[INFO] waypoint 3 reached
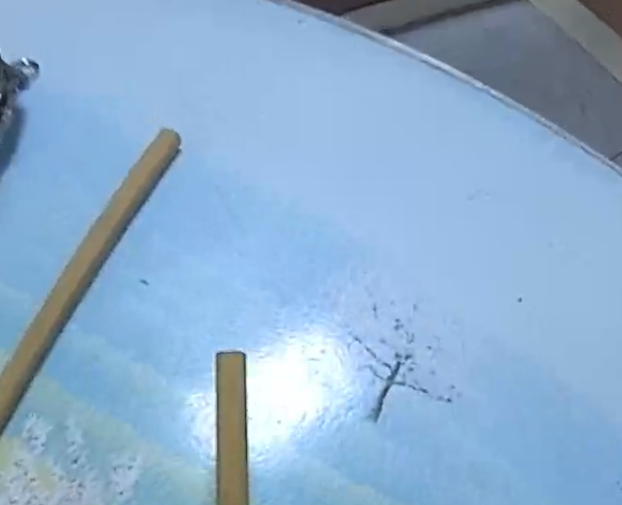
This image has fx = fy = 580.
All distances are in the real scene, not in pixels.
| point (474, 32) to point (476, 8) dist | 73mm. |
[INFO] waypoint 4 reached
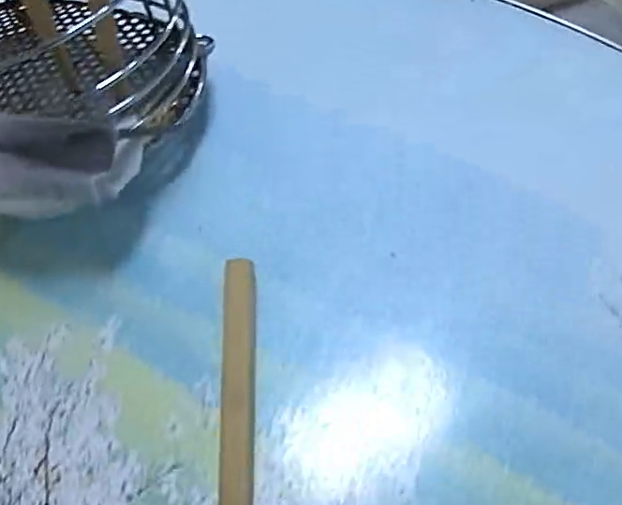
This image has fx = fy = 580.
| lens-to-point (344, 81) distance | 194mm. |
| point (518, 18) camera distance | 212mm. |
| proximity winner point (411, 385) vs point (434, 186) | Point (411, 385). |
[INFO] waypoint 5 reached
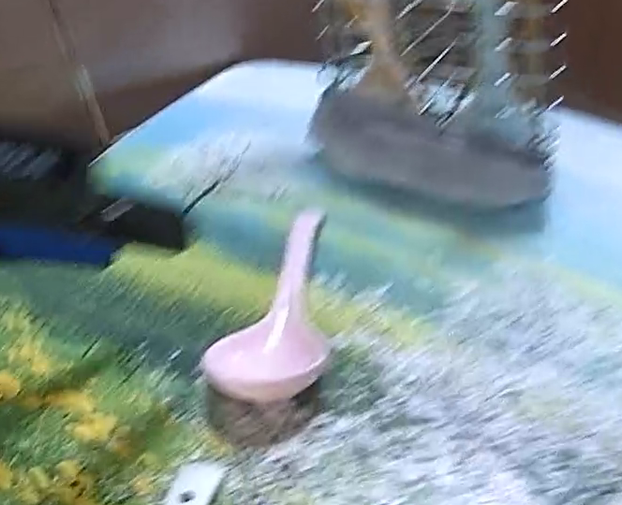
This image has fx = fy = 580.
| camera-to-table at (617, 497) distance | 183mm. |
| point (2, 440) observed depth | 233mm. |
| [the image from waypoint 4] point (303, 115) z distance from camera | 186mm. |
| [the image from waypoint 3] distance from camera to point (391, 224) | 188mm. |
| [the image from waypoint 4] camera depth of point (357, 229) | 163mm. |
